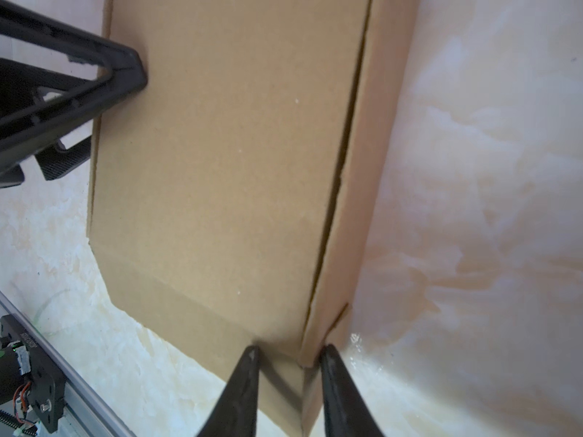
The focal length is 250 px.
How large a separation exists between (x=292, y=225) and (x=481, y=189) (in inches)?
3.03

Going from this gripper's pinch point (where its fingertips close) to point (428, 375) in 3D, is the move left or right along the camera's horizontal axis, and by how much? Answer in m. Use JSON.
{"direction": "right", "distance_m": 0.062}

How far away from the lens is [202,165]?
101 millimetres

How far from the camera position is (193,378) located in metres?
0.181

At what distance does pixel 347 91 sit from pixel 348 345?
0.358ft

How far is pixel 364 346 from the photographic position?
4.73 inches

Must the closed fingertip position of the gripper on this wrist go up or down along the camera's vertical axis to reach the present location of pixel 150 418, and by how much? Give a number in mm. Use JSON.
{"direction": "down", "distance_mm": 110}

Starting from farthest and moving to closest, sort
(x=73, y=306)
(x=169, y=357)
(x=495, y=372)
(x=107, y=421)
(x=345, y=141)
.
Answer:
(x=73, y=306) → (x=107, y=421) → (x=169, y=357) → (x=495, y=372) → (x=345, y=141)

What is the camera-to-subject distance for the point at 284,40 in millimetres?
80

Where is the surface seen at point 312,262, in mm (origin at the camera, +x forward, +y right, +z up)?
(80, 7, -13)

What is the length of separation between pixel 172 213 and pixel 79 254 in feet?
0.775

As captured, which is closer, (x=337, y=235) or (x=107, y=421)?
(x=337, y=235)

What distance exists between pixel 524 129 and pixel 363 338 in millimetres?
104

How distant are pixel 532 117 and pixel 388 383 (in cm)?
11.8

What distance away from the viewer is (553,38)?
3.39 inches

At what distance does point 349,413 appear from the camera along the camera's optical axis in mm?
62

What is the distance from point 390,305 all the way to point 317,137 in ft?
0.268

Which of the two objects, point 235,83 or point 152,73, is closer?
point 235,83

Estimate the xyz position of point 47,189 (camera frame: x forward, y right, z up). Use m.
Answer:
(0.300, -0.303, 0.034)

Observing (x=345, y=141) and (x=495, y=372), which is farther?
(x=495, y=372)

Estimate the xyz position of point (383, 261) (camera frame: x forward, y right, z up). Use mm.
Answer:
(115, 43, -19)

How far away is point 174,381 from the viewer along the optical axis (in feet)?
0.627

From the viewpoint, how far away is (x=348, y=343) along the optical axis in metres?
0.124

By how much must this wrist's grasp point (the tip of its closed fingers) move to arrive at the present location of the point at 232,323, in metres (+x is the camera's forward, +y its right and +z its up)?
(0.003, -0.021, 0.012)

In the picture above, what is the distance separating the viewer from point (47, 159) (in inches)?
6.02

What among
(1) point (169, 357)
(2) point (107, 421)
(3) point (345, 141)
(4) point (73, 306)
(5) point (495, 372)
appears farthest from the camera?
(4) point (73, 306)

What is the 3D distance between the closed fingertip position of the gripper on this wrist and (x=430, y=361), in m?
0.064
